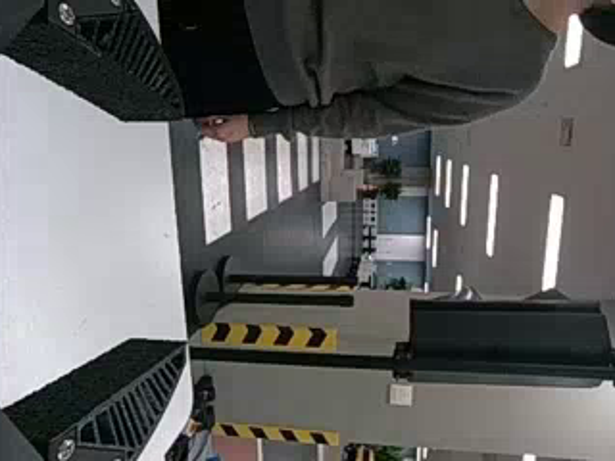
Operator: For the spot at pixel x=220, y=267 and the spot at pixel x=368, y=339, whose distance to the camera is larger?
Robot: the spot at pixel x=220, y=267
Operator: The spot at pixel x=594, y=108 or the spot at pixel x=565, y=369: which one is nearer the camera?
Robot: the spot at pixel x=565, y=369
Operator: Where along the depth axis is the spot at pixel x=366, y=120, counting from the camera? Give it in feet. Roughly is fine.
Robot: 3 ft
Operator: how far away is the spot at pixel x=491, y=427 from the camera in this shot
Give it in feet. Roughly is fine.
Robot: 8 ft
Operator: Along the viewing direction, how far away is the spot at pixel x=491, y=350? Give it in feet. Roughly is fine.
Robot: 5 ft
